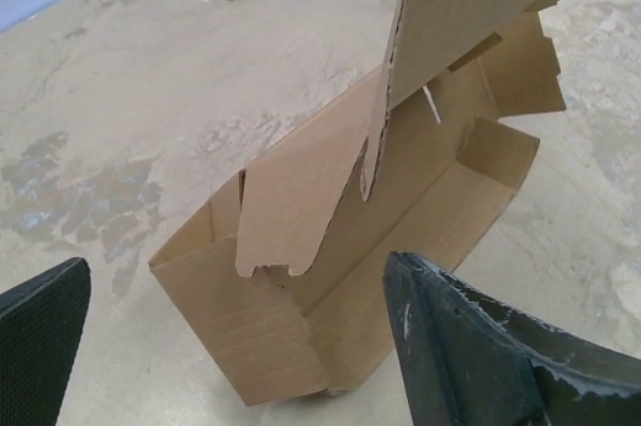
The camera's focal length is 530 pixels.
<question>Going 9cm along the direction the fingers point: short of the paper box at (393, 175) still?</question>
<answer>yep</answer>
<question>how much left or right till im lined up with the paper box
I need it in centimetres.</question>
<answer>To line the gripper up with the paper box, it needs to move 8.6cm to the right.</answer>
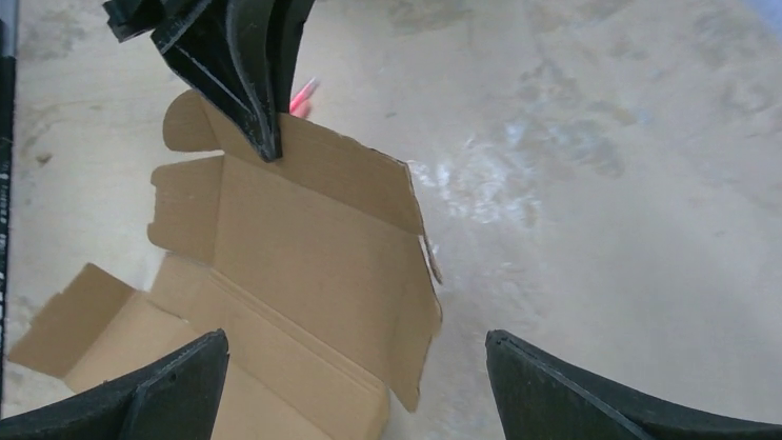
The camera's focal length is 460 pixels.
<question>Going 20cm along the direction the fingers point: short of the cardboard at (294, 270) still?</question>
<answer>nope</answer>
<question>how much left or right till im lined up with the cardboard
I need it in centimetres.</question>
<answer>To line the gripper up with the cardboard, it needs to move 4.0cm to the left.</answer>
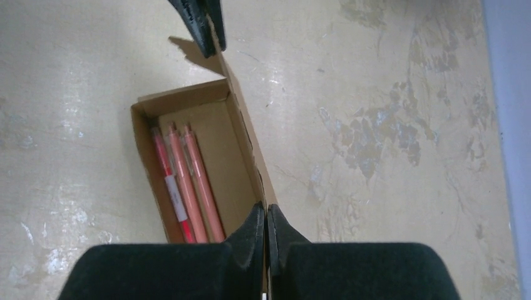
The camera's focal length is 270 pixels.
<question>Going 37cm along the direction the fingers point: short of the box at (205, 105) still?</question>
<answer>nope</answer>
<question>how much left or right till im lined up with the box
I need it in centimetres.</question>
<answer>To line the gripper up with the box, it needs to move 6.9cm to the left.</answer>
